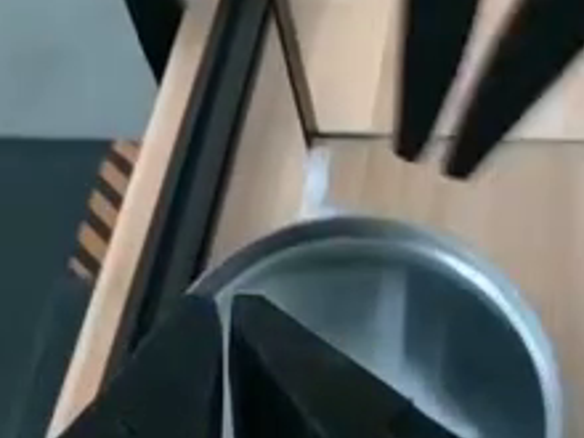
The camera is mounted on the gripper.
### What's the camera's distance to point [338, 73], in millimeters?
The camera is 362 millimeters from point [338, 73].

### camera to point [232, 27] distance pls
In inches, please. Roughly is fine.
I'd estimate 15 inches.

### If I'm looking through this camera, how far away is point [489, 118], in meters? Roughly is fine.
0.12 meters.

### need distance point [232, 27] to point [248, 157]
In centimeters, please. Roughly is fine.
approx 7 centimeters

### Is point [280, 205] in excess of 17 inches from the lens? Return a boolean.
false

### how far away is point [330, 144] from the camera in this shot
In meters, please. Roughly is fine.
I'd estimate 0.30 meters.

